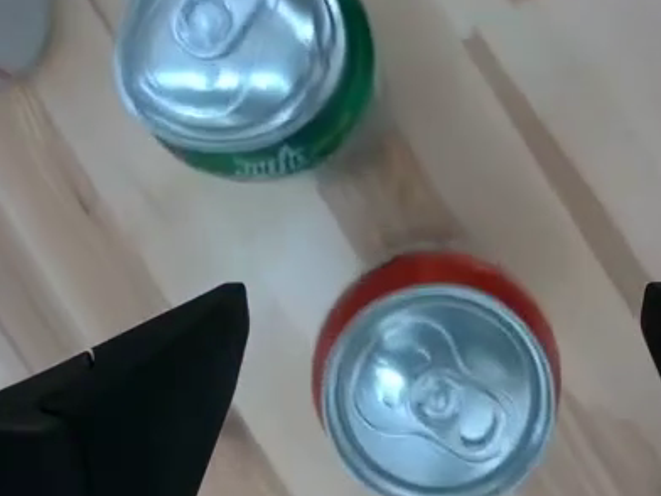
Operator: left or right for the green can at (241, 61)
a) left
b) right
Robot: a)
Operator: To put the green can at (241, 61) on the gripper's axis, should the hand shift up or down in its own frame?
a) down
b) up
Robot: b)
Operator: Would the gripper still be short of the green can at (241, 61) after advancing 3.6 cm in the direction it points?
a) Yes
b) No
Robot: b)
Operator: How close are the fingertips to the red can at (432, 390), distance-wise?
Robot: 0.9 in
